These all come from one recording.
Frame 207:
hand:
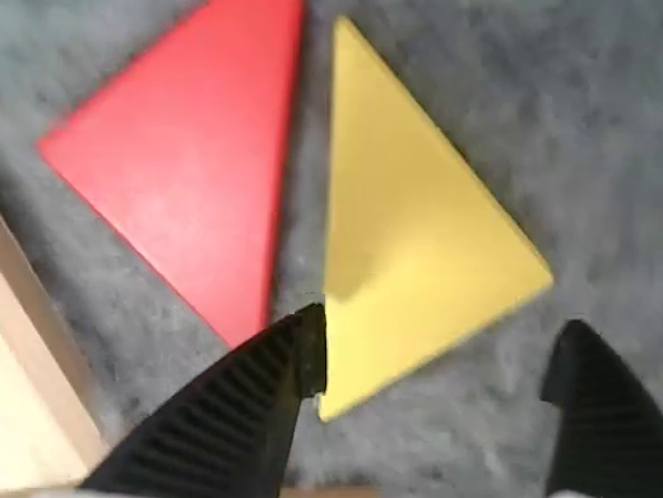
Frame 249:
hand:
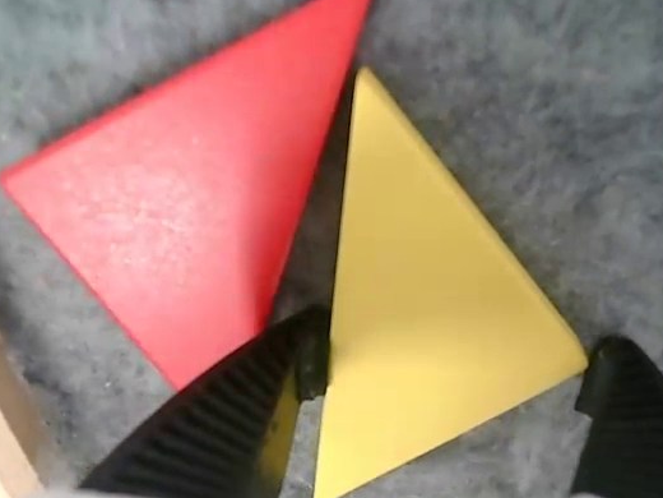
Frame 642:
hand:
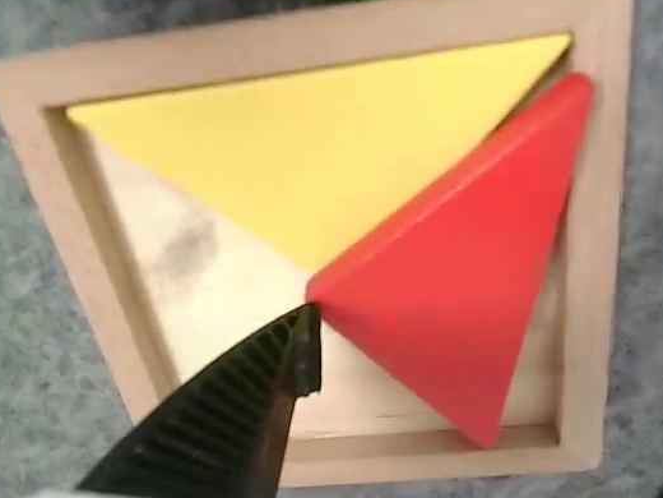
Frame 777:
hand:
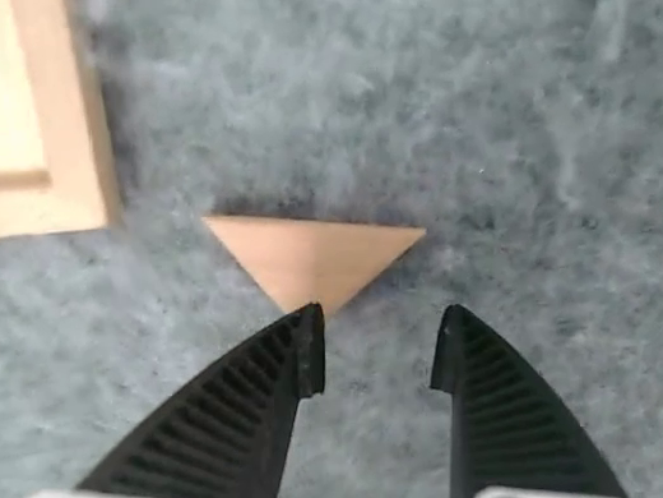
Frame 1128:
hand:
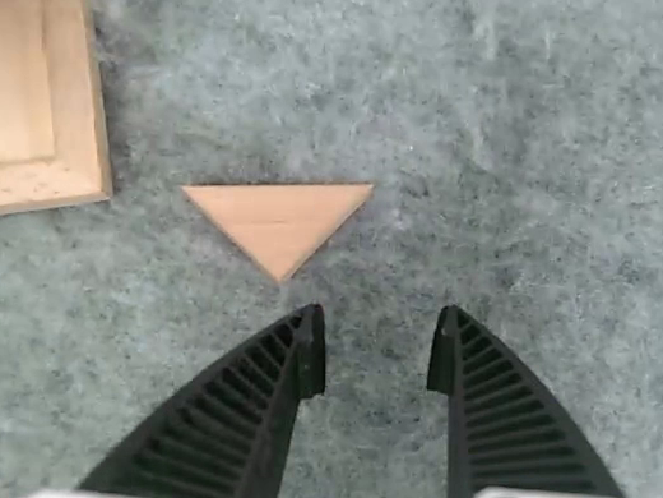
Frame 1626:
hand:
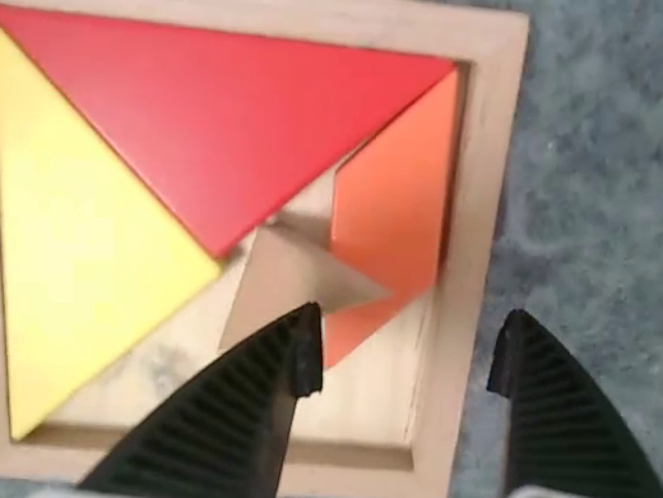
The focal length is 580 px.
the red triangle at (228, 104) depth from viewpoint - 13.3 centimetres
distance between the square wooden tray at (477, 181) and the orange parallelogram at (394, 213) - 2.1 centimetres
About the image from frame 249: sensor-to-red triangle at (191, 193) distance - 10.0 centimetres
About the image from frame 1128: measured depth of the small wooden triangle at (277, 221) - 14.6 centimetres
